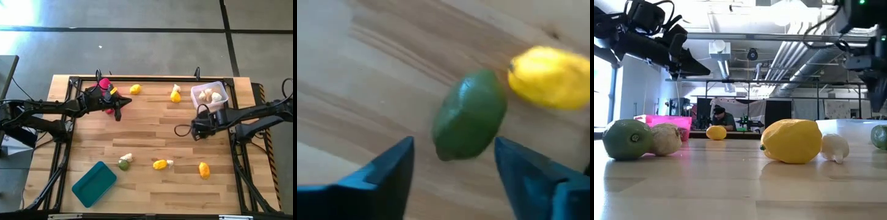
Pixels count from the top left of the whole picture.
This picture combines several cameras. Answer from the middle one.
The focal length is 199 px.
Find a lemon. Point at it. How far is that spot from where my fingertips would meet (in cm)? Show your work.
Where the fingertips would meet: at (458, 144), depth ≈ 10.9 cm
Lemon: at (553, 77), depth ≈ 13.8 cm
Ahead = object depth − fingertip depth = 13.8 − 10.9 = 2.9 cm
Right of the fingertips ≈ 6.9 cm
Down from the fingertips ≈ -4.2 cm
Total distance = √(ahead² + right² + down²) = √(2.9² + 6.9² + (-4.2)²) = 8.6 cm
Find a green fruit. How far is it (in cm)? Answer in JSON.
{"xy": [469, 114], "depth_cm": 13.3}
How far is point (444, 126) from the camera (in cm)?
13.7
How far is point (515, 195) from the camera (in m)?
0.08
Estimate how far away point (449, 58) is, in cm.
17.4
